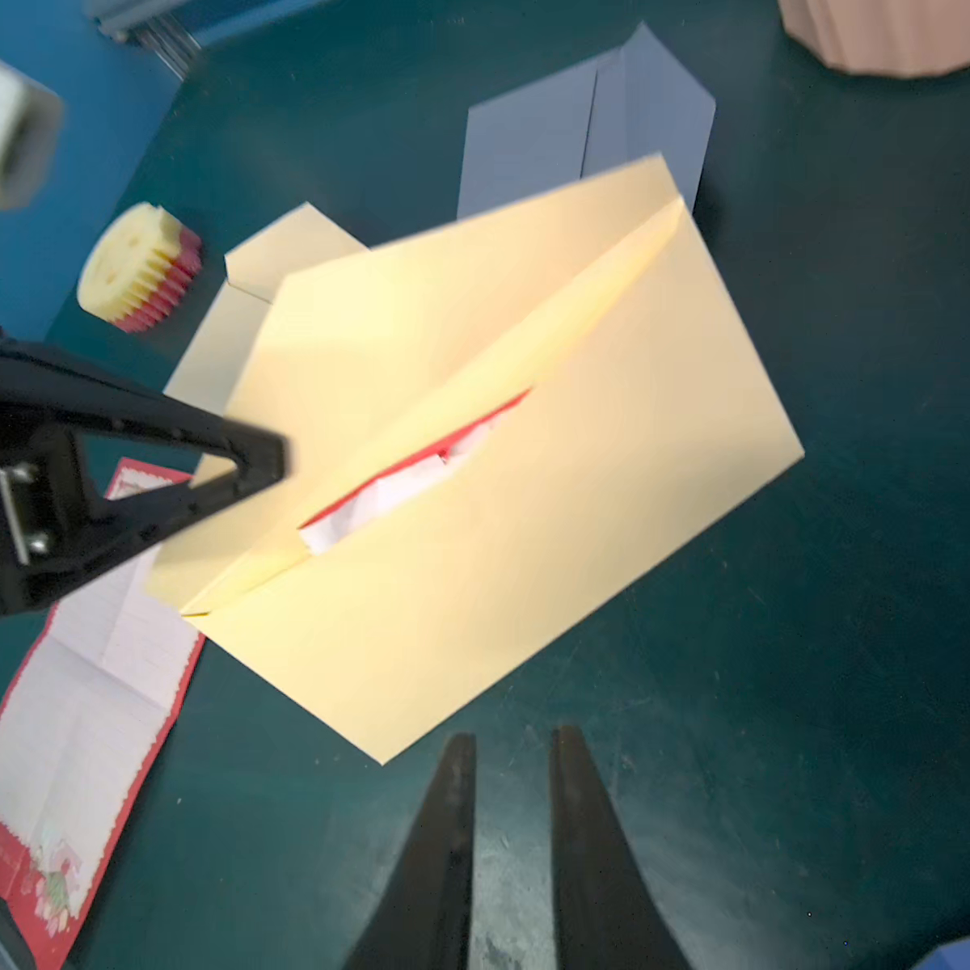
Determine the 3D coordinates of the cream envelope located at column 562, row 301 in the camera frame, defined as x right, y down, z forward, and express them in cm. (2.2, -4.6, 17.4)
